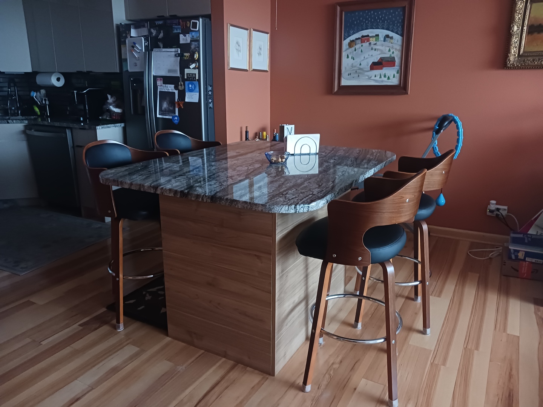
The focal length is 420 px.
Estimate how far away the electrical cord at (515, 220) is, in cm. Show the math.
Edges: (508, 213), (518, 231)
Real size ≈ 16.5 cm
Apparent size = √((518 - 508)² + (231 - 213)²) = 21 px
Distance from the camera = focal length · real size / apparent size = 420 · 16.5 / 21 = 330.0 cm
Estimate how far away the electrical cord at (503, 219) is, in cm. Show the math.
Edges: (494, 211), (514, 229)
Real size ≈ 22.2 cm
Apparent size = √((514 - 494)² + (229 - 211)²) = 27 px
Distance from the camera = focal length · real size / apparent size = 420 · 22.2 / 27 = 345.3 cm
